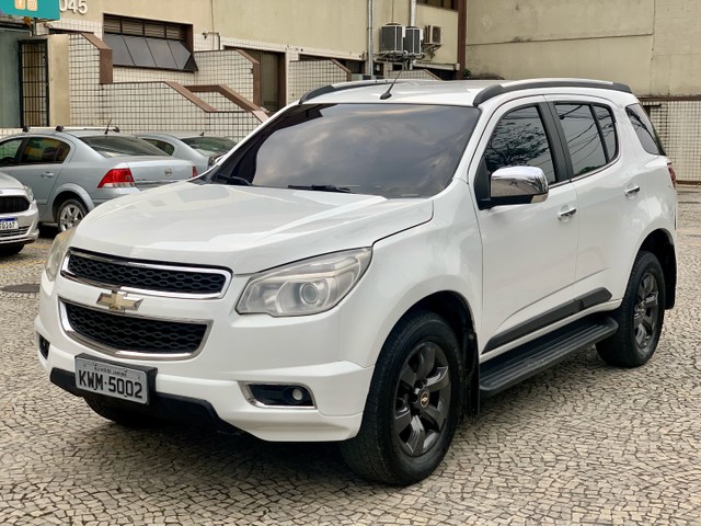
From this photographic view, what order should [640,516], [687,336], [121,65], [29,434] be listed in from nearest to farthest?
[640,516], [29,434], [687,336], [121,65]

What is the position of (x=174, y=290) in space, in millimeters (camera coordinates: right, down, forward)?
(-707, 112, 3889)

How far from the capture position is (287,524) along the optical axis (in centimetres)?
388

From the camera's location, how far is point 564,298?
542 centimetres

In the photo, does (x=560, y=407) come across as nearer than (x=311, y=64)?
Yes

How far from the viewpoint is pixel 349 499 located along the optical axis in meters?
4.14

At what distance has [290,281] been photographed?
381 cm

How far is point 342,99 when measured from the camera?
5602mm

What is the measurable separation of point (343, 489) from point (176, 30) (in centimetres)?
2141

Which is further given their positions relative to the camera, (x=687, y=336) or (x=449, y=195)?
(x=687, y=336)

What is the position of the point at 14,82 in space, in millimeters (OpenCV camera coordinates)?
(-7293, -3914, 21016)

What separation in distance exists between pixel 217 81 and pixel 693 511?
70.1 feet

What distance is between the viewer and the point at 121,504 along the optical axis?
406 centimetres

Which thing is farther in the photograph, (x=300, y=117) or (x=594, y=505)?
(x=300, y=117)

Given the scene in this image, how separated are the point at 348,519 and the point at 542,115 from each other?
2.68 metres

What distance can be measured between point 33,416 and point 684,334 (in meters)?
4.88

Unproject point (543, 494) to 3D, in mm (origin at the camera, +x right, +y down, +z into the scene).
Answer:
(840, 1006, 4203)

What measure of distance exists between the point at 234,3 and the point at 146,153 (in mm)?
12754

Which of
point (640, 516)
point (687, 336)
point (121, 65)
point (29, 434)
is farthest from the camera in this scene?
point (121, 65)

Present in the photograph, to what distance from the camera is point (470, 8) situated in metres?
33.1

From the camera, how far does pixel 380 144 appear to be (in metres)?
5.07

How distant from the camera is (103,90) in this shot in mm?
21172

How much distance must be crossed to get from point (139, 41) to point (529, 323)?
65.8ft
